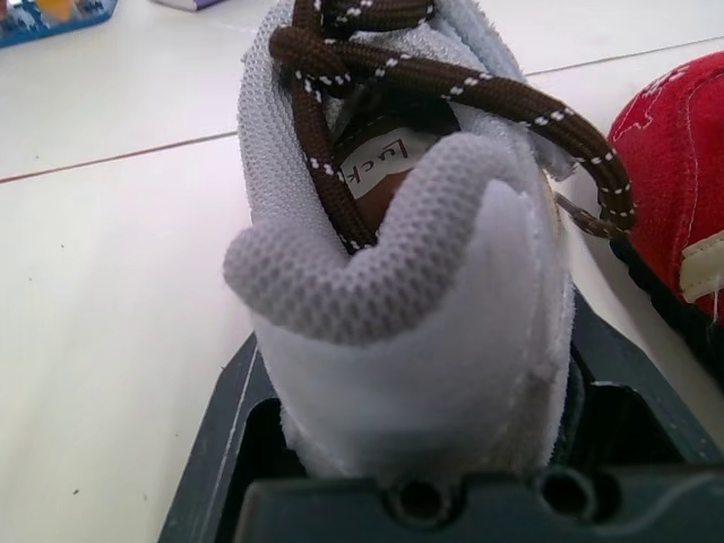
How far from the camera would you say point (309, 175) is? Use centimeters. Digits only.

6.8

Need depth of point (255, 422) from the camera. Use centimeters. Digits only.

6.6

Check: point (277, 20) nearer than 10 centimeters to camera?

Yes.

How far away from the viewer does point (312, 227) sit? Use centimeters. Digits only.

6.3

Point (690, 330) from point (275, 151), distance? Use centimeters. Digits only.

9.6

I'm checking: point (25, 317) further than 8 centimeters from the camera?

Yes.

